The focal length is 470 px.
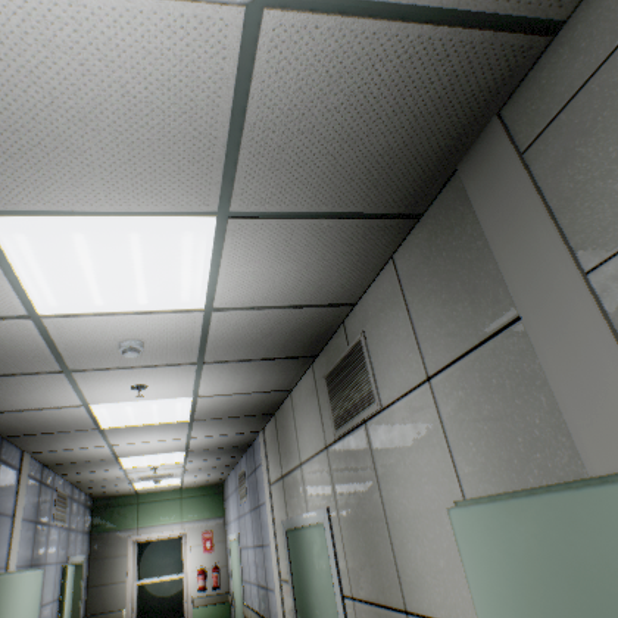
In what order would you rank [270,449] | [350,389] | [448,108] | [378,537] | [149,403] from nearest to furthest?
[448,108]
[378,537]
[350,389]
[149,403]
[270,449]

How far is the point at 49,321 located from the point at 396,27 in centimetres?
245

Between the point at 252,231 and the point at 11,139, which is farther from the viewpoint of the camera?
the point at 252,231

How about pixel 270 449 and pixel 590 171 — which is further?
pixel 270 449

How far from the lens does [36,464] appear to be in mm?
6336

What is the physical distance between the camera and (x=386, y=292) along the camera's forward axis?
281cm

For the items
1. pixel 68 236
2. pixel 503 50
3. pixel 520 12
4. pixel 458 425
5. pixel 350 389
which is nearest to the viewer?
pixel 520 12

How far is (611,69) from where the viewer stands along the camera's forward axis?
1.34m

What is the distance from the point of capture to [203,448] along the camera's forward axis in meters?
7.24

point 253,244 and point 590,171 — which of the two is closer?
point 590,171

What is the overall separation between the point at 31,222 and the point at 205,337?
1649 millimetres

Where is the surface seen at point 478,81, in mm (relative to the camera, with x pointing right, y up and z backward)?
(585, 794, -1602)

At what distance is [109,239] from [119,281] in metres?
0.41

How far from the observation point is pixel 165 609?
1075 centimetres

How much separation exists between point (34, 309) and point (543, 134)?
262 cm

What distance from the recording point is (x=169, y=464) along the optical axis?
816 centimetres

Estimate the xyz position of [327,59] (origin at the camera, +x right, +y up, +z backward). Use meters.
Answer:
(0.06, 0.79, -1.40)

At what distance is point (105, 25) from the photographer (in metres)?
1.16

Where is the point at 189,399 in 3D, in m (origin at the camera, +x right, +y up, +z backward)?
(-1.20, -0.87, -4.71)

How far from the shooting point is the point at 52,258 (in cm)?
213

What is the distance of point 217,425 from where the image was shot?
236 inches

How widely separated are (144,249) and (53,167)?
0.65 m

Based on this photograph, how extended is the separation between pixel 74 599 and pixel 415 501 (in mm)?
9769
